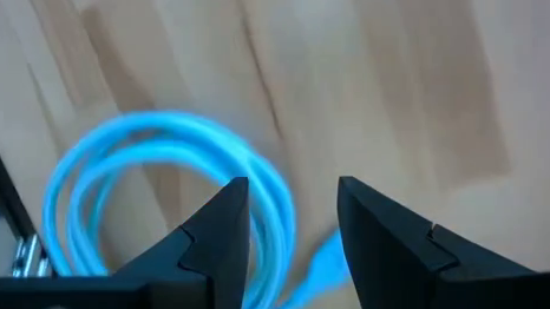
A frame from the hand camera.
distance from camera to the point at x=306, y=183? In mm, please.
~191 millimetres
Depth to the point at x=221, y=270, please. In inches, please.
~2.6 inches
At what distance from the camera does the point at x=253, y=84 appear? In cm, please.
~18.1 centimetres
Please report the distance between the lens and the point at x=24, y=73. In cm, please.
~21.1 centimetres
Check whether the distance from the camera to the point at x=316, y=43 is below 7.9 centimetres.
no
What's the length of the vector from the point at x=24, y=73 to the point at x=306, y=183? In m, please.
~0.170 metres
